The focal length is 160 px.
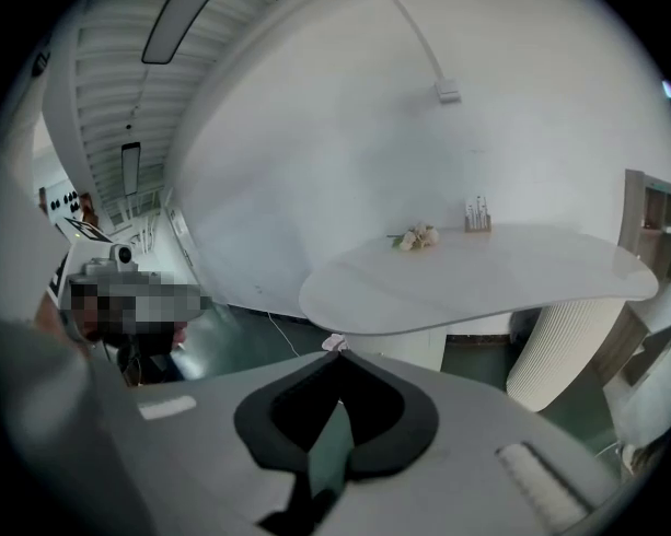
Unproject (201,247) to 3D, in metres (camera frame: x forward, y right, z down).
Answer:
(1.950, -1.864, -0.283)

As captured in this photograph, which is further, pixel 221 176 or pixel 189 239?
pixel 189 239

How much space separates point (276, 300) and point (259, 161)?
1.211 m

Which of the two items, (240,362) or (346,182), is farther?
(240,362)

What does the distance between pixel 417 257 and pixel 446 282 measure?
170mm

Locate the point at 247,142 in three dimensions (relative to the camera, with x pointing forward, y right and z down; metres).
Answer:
(0.889, -0.596, -0.847)

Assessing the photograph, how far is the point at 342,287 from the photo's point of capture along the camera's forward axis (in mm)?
479

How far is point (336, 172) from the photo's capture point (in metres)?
0.762

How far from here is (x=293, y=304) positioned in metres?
1.466

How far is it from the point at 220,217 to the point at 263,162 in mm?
830

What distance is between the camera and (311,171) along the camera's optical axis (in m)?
0.814

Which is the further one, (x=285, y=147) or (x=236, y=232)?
(x=236, y=232)

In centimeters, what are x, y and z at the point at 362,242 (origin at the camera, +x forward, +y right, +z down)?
(88.0, 14.8, -14.0)

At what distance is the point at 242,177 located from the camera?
104.8 centimetres

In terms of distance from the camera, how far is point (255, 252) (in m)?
1.363

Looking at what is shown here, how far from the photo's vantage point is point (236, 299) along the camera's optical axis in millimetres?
2096

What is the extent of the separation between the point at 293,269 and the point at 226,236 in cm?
89.6

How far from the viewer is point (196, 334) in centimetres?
199.7

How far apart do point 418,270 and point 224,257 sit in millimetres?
1976

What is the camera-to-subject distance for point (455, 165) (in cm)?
51.8

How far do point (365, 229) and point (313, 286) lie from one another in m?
0.459

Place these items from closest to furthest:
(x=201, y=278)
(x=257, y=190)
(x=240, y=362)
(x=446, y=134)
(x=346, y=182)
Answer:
(x=446, y=134)
(x=346, y=182)
(x=257, y=190)
(x=240, y=362)
(x=201, y=278)

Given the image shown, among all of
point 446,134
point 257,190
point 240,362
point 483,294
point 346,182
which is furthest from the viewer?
point 240,362
